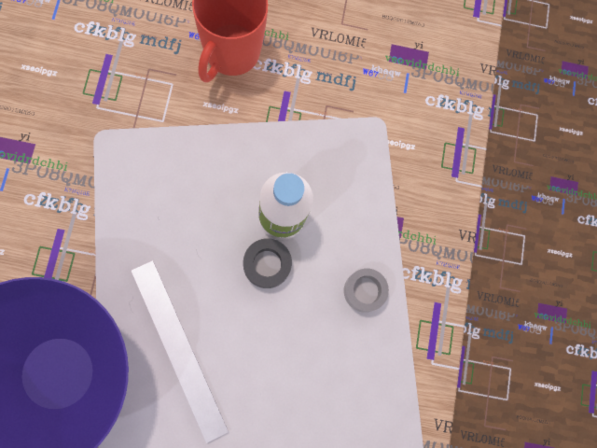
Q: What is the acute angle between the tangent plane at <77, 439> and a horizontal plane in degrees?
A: around 60°
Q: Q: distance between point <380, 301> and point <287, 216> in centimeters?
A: around 15.8 cm
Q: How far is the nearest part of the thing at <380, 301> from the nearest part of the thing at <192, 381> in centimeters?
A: around 18.1 cm
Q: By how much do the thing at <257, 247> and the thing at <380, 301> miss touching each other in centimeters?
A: around 6.5 cm
